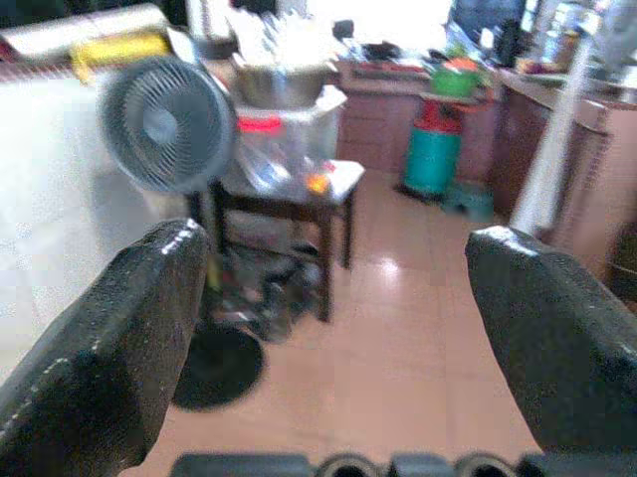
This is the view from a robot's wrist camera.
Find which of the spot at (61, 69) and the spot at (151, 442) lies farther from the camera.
Between the spot at (61, 69) and the spot at (151, 442), the greater distance from the camera belongs to the spot at (61, 69).

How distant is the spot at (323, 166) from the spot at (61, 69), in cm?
The straight-line distance between the spot at (61, 69) and the spot at (323, 166) is 73.1cm.

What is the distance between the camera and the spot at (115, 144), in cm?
In camera coordinates, the spot at (115, 144) has a depth of 76.9cm.

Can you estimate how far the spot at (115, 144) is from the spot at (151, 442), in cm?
Between the spot at (151, 442) and the spot at (115, 144), the distance is 80.7cm.

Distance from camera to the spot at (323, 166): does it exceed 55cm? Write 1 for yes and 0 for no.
1

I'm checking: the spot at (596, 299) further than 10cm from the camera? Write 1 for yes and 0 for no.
0

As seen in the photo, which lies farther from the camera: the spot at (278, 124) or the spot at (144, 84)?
Between the spot at (278, 124) and the spot at (144, 84), the one lying at greater depth is the spot at (278, 124).

